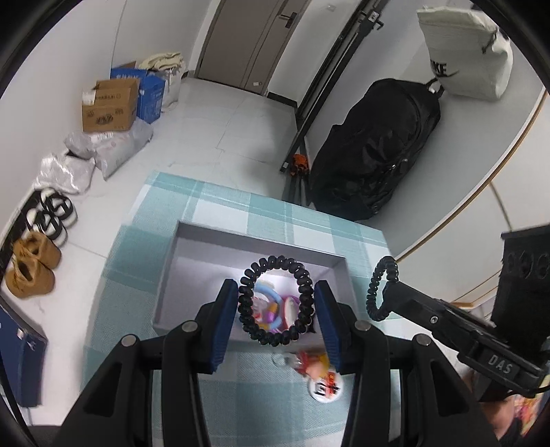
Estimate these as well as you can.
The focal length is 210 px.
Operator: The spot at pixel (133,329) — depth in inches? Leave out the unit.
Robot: 6.0
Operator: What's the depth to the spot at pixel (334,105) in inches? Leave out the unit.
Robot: 40.8
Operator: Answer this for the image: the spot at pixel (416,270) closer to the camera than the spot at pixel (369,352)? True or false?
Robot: False
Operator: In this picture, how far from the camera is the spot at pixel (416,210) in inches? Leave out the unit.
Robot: 16.5
